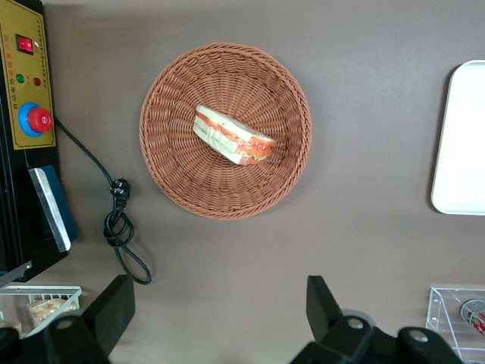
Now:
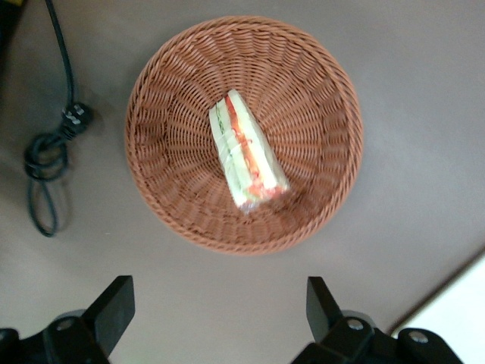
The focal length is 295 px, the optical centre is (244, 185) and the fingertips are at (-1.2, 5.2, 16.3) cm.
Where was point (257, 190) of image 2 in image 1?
[244, 146]
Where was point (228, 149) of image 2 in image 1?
[213, 138]
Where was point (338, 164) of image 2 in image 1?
[292, 105]
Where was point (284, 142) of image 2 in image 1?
[250, 115]
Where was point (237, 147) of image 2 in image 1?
[217, 132]
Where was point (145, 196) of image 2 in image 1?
[187, 207]
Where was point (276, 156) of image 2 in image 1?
[252, 127]
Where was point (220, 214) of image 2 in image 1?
[244, 191]
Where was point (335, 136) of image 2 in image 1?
[278, 88]
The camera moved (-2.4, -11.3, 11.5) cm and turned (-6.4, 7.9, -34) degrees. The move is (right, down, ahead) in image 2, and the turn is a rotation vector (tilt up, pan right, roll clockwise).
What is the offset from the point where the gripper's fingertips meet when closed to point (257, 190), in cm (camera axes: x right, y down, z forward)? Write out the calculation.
In image 1: (244, 146)
Lens distortion: small
Corrected for the turn = (244, 146) rotated by (6.4, -7.9, 34) degrees = (237, 108)
Shift in y = 108 - 190 = -82 px
Pixels from centre = 108 - 185 = -77 px
Depth = (focal length * move down - pixels from centre * move ahead) / shift = (295 * (-11.3) - (-77) * 11.5) / (-82) = (-3333.5 - (-885.5)) / (-82) = -2448 / (-82) = 29.9 cm
Right of the camera = (x - centre x) * depth / focal length = (257 - 244) * 29.9 / 295 = 1.3 cm
Down from the camera = (y - centre y) * depth / focal length = (190 - 185) * 29.9 / 295 = 0.5 cm
Offset = (right, down, depth) - fingertips = (1.3, 0.5, 29.9) - (-1.2, 5.2, 16.3) = (2.5, -4.7, 13.6) cm
If I closed now, would that point be between the fingertips? no
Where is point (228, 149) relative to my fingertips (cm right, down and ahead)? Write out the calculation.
In image 1: (213, 138)
Lens distortion: small
Corrected for the turn = (213, 138) rotated by (6.4, -7.9, 34) degrees = (215, 82)
Shift in y = 82 - 149 = -67 px
Pixels from centre = 82 - 185 = -103 px
Depth = (focal length * move down - pixels from centre * move ahead) / shift = (295 * (-11.3) - (-103) * 11.5) / (-67) = (-3333.5 - (-1184.5)) / (-67) = -2149 / (-67) = 32.1 cm
Right of the camera = (x - centre x) * depth / focal length = (228 - 244) * 32.1 / 295 = -1.7 cm
Down from the camera = (y - centre y) * depth / focal length = (149 - 185) * 32.1 / 295 = -3.9 cm
Offset = (right, down, depth) - fingertips = (-1.7, -3.9, 32.1) - (-1.2, 5.2, 16.3) = (-0.5, -9.1, 15.8) cm
If I closed now, would that point be between the fingertips? no
